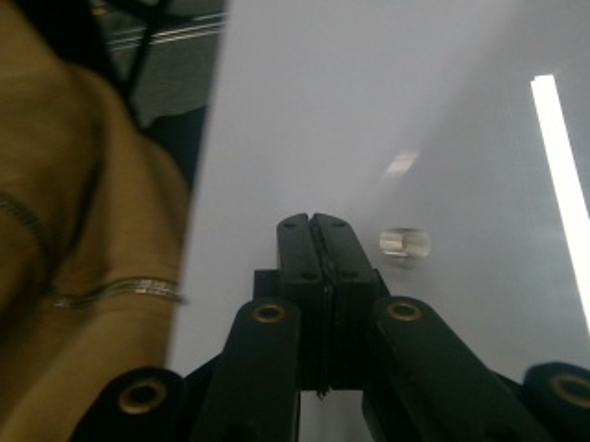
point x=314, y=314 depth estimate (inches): 3.2
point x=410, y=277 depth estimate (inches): 6.1
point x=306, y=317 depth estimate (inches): 3.2
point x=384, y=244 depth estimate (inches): 6.3
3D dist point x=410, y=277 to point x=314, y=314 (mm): 84
